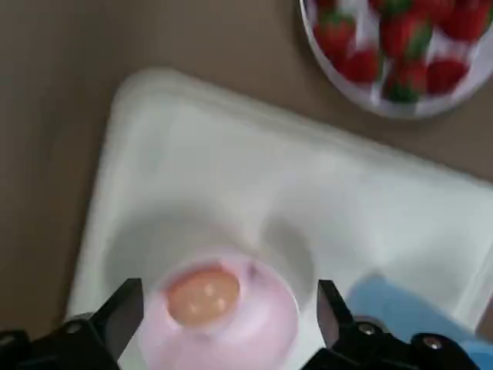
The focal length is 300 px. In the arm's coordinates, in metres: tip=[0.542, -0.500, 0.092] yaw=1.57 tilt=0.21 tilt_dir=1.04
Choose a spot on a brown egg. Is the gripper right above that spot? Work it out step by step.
Brown egg: at (204, 294)
Where the gripper would land: (219, 225)
Offset right in the picture ≈ -0.014 m
Offset up in the picture ≈ -0.044 m
Picture right, in the arm's axes = (cos(yaw), sin(yaw)) = (cos(1.57), sin(1.57)) = (0.001, 1.000)
Picture up, in the arm's axes = (-sin(yaw), cos(yaw)) = (-1.000, 0.001)
Move = offset right · picture right + offset up · picture up = -0.014 · (0.001, 1.000) + (-0.044) · (-1.000, 0.001) = (0.044, -0.014) m
Target = tip + move = (0.542, -0.500) + (0.044, -0.014) = (0.586, -0.514) m
Length of the move = √(0.044² + (-0.014)²) = 0.046 m
Lined up (within 0.02 m)? 0.046 ≥ 0.02, so no
